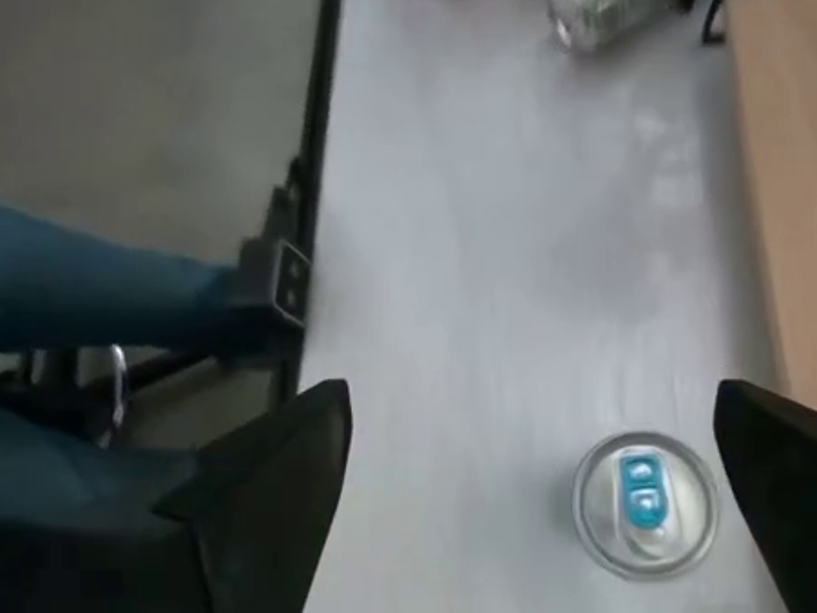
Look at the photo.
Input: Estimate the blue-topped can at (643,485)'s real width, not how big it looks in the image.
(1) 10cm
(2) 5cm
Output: (2) 5cm
